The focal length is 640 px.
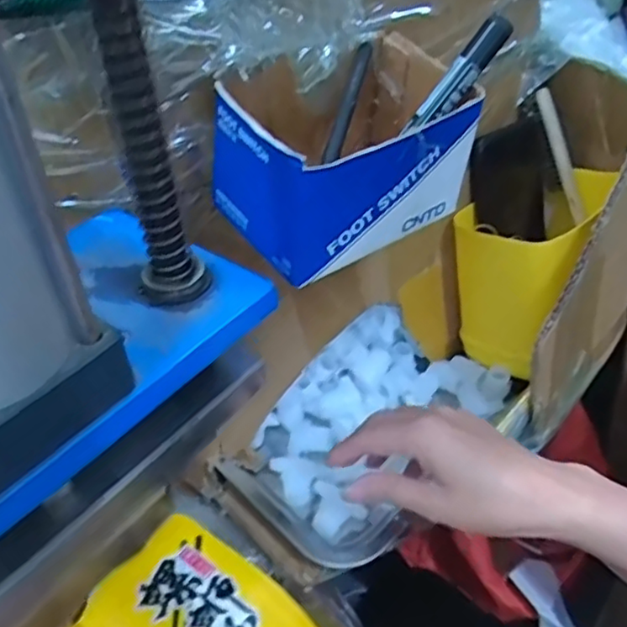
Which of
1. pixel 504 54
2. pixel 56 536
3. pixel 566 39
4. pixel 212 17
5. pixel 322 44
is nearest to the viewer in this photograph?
pixel 56 536

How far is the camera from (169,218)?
0.898 feet

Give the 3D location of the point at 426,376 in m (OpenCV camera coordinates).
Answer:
(0.096, 0.053, 0.540)

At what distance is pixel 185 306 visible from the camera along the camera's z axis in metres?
0.288

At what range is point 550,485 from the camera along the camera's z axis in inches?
13.83

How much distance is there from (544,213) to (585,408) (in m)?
0.493

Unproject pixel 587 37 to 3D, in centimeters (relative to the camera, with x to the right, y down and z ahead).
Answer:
(38.7, -38.9, 90.1)

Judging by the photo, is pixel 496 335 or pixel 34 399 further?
pixel 496 335

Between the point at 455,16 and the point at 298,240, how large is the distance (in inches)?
8.78

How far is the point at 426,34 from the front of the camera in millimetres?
407

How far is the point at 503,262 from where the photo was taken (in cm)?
47.6

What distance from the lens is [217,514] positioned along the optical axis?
469mm

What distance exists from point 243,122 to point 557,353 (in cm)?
28.8

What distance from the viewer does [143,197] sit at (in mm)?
267

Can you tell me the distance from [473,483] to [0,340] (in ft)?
0.844

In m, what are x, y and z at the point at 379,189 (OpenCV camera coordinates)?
(0.032, -0.060, 0.310)

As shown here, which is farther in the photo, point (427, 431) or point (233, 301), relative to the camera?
point (427, 431)

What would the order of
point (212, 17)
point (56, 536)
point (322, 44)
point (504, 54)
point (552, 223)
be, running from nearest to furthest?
point (56, 536) → point (212, 17) → point (322, 44) → point (504, 54) → point (552, 223)

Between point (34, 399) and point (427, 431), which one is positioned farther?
point (427, 431)

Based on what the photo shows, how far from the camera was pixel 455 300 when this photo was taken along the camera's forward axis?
52.8cm

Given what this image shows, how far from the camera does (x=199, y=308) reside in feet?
0.942

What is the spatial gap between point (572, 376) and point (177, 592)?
331 millimetres

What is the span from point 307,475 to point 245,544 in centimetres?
6.4
